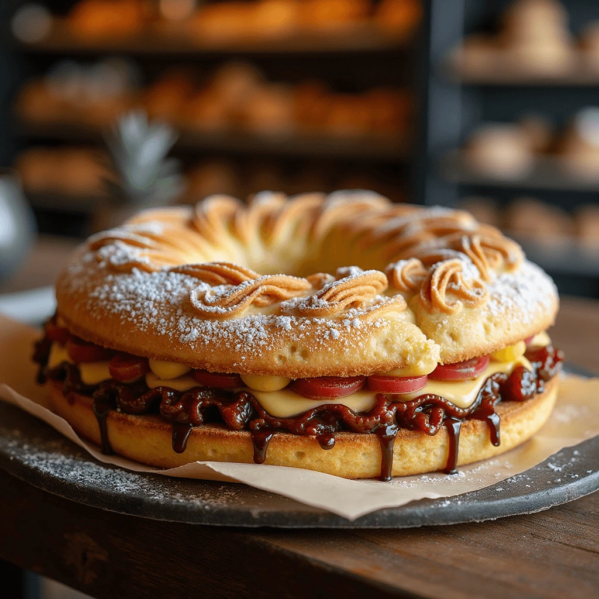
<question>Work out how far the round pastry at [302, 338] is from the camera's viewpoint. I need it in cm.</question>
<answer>47.9</answer>
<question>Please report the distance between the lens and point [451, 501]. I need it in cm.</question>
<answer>46.0</answer>
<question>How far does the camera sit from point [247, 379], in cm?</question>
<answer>49.0</answer>
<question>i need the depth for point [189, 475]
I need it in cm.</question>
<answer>47.9</answer>
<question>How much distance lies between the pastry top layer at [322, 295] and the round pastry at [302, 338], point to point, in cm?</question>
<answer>2.4</answer>
